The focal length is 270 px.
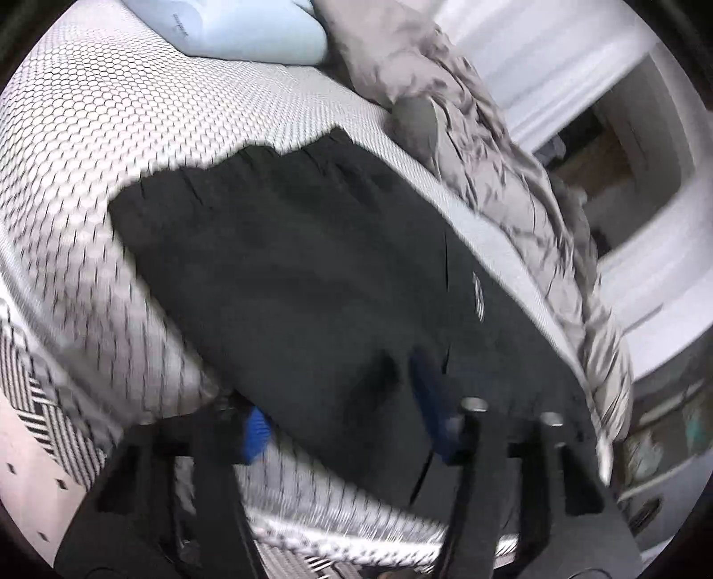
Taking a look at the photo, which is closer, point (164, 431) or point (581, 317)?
point (164, 431)

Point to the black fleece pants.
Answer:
(312, 267)

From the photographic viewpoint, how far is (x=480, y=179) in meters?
0.671

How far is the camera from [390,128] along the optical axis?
59.4cm

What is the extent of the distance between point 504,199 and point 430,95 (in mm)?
388

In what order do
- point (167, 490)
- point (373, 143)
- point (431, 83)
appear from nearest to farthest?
1. point (167, 490)
2. point (373, 143)
3. point (431, 83)

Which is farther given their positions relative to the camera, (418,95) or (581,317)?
(581,317)

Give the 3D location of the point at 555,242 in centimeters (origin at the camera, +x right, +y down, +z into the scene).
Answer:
(81.6, -18.2, 84.0)

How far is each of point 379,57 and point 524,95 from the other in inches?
66.66

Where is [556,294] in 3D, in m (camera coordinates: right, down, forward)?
(0.777, 0.024, 0.805)

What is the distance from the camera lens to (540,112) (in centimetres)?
134.4

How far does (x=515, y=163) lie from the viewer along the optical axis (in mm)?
833

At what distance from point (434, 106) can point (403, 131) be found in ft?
0.517

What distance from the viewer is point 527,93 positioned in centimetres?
131.1

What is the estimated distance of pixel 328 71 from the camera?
0.590m

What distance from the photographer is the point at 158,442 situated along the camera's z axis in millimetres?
54

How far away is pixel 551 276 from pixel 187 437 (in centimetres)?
109.2

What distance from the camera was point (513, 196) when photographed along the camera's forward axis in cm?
73.5
